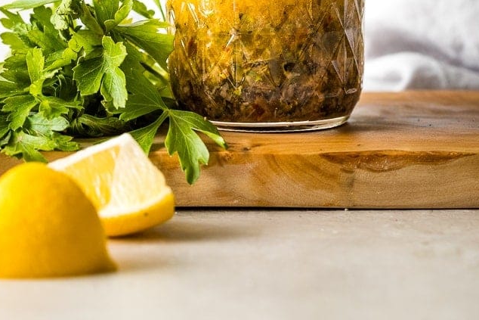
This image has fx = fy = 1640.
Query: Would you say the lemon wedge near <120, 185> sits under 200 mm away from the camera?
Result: No
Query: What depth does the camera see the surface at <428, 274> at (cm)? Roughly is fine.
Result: 46 cm
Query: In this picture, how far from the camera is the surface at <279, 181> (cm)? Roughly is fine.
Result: 51 cm
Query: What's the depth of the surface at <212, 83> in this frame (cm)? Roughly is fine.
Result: 53 cm
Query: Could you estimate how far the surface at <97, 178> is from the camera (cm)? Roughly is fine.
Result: 49 cm
